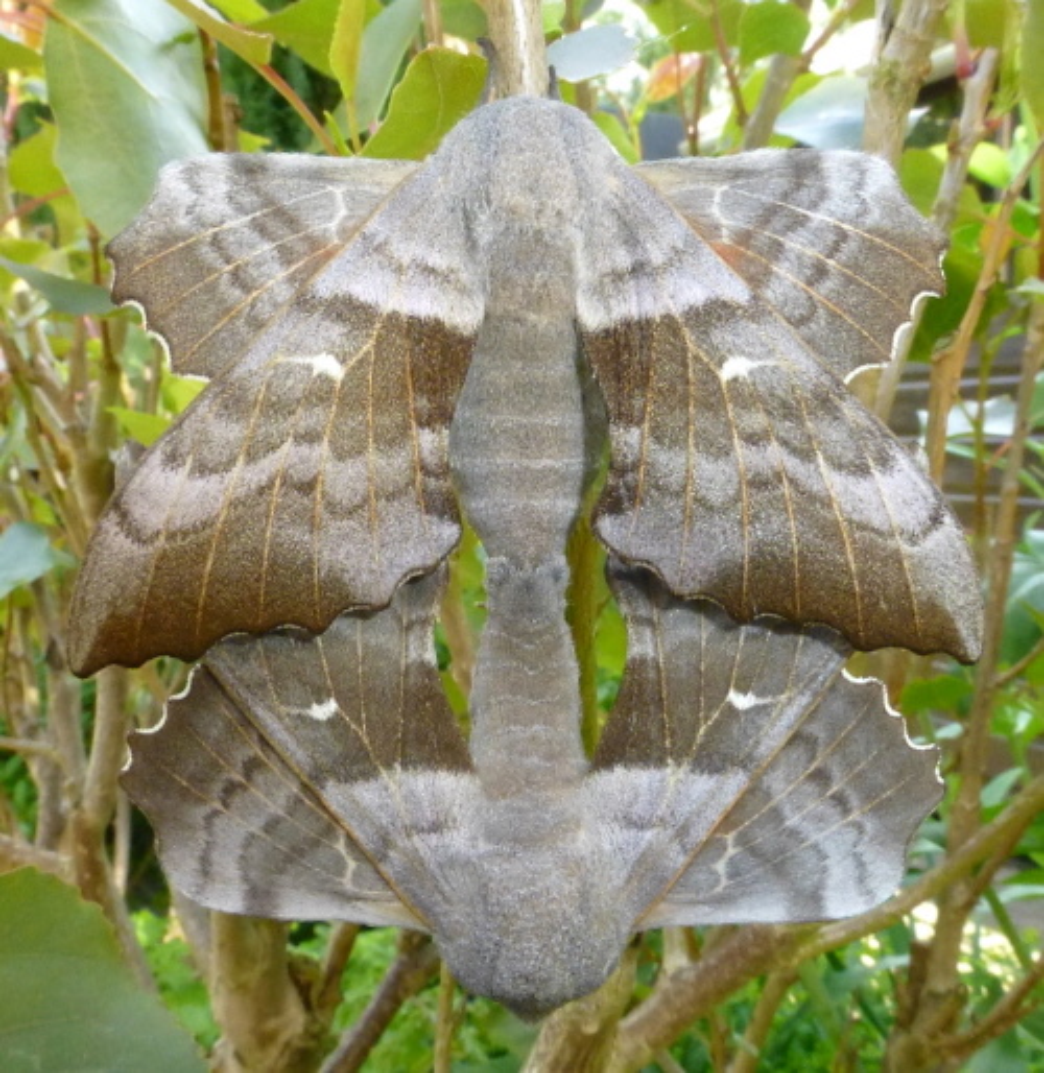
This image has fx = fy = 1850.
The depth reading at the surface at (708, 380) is 12 centimetres.
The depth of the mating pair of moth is 13 centimetres.
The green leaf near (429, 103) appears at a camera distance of 14 centimetres.
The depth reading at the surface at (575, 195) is 13 centimetres.
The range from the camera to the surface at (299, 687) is 13 centimetres.
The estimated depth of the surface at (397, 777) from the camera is 13 centimetres.
